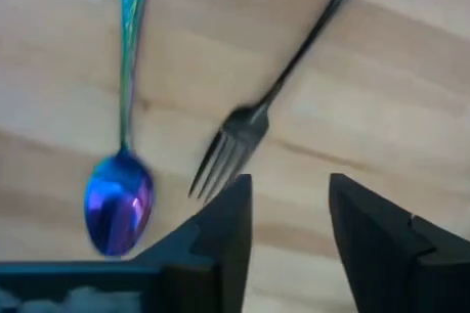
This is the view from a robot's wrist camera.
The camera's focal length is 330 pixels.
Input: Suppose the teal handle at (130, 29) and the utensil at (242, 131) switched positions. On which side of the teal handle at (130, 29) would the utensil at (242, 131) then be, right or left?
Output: left
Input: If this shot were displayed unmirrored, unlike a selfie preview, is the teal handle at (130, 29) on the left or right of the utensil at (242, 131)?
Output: left
